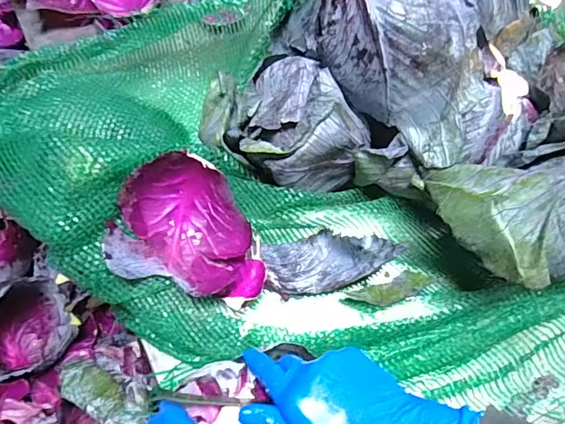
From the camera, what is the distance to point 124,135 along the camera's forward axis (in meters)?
0.448

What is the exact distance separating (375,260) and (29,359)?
0.467 metres

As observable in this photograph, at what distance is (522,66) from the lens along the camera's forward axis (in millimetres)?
438

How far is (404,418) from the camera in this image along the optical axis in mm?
291

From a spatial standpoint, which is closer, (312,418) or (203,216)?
(312,418)

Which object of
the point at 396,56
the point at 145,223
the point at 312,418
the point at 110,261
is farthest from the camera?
the point at 145,223

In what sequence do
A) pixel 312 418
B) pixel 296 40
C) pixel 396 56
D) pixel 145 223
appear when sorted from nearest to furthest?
pixel 312 418, pixel 396 56, pixel 145 223, pixel 296 40

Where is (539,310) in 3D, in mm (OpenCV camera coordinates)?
(214, 82, 369)

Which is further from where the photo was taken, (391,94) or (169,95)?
(169,95)

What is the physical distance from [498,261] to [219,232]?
0.258 m

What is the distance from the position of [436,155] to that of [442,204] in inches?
1.77

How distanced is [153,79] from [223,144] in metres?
0.163

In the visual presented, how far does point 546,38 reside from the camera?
0.427 metres

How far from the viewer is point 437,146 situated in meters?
0.396

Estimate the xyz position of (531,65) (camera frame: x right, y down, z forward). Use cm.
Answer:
(24.4, -14.4, 43.4)

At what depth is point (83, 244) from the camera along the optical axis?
39.1 cm

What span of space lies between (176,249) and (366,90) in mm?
238

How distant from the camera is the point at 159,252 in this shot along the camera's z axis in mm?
436

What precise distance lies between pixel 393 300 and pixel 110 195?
28.5 cm

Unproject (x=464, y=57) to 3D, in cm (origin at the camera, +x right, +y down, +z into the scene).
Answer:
(15.4, -13.0, 37.3)

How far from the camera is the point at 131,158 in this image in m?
0.394

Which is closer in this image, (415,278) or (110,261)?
(110,261)

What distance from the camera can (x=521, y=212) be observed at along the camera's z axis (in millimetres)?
366
